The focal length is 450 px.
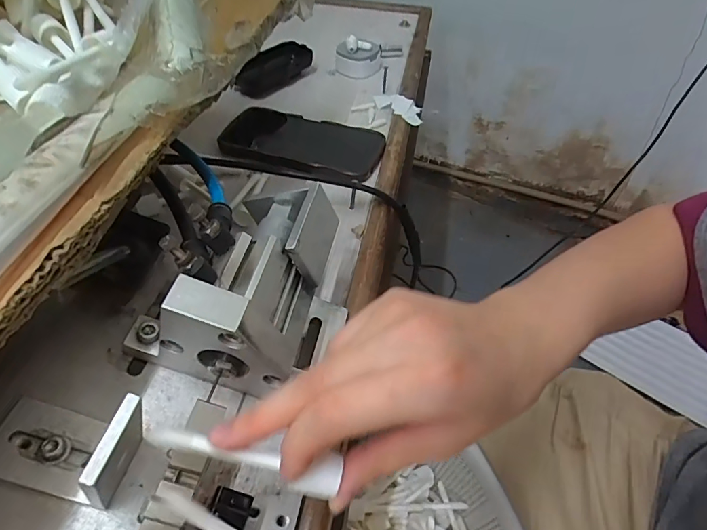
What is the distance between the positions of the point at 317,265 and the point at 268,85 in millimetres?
383

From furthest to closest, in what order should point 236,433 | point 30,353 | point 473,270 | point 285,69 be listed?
1. point 473,270
2. point 285,69
3. point 30,353
4. point 236,433

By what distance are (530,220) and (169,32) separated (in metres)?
1.430

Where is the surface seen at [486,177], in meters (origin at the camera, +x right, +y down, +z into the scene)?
(0.451, -0.297, 1.508)

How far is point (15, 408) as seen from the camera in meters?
0.214

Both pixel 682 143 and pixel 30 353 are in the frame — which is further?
pixel 682 143

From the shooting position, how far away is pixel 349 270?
36.7 cm

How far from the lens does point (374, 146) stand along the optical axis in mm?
474

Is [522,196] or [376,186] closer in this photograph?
[376,186]

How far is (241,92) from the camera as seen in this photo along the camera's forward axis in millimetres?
557

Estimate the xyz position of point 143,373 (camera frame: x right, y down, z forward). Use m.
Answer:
(-0.118, 0.061, 0.250)

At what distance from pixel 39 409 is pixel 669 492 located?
41.6cm

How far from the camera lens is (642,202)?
130.5cm

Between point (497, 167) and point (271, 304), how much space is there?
1368 millimetres

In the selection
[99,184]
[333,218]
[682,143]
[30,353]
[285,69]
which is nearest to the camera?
[99,184]

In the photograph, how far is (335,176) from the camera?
0.449 metres

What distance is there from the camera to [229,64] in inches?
11.32

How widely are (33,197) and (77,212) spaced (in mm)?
19

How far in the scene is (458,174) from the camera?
1565mm

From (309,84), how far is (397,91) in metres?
0.119

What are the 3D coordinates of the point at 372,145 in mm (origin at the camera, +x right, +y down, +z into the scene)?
(20, -128, 476)

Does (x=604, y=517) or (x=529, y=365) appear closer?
(x=529, y=365)

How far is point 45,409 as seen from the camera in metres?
0.219
